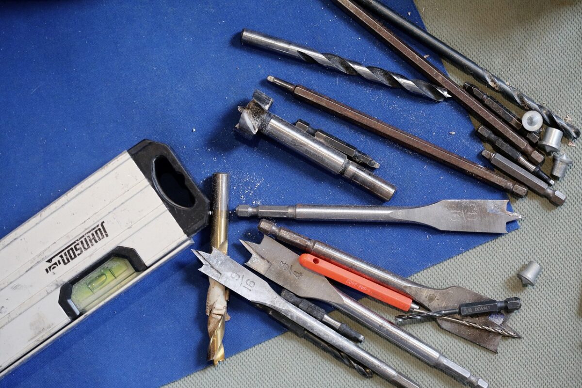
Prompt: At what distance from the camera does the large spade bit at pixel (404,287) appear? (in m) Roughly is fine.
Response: 0.44 metres.

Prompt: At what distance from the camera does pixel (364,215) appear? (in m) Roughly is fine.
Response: 0.44 metres.

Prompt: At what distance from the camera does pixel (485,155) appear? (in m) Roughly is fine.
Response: 0.45 metres.

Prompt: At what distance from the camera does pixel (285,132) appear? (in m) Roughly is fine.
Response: 0.44 metres.

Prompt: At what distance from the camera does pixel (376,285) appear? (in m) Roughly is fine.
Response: 0.44 metres.

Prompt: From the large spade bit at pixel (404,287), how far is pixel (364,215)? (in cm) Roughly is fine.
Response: 4 centimetres.

